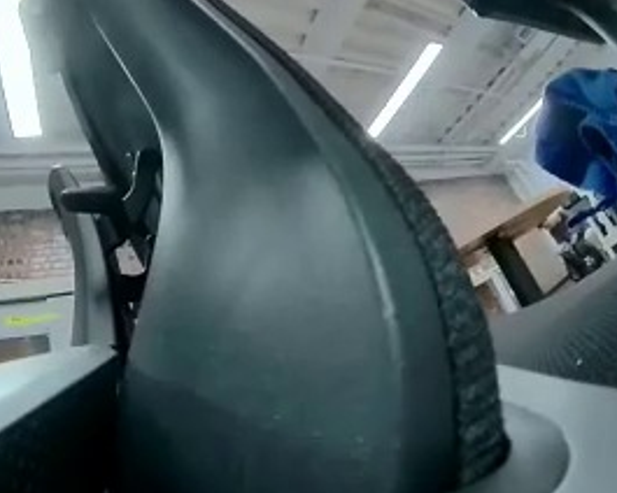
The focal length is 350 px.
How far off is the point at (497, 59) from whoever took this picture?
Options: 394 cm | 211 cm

394 cm

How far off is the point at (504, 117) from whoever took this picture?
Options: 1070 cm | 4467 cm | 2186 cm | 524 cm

524 cm

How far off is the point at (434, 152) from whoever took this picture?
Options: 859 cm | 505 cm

505 cm

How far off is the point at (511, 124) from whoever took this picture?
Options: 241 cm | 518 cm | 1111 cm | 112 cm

518 cm

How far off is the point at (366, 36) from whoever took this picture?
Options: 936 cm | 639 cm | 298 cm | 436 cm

298 cm

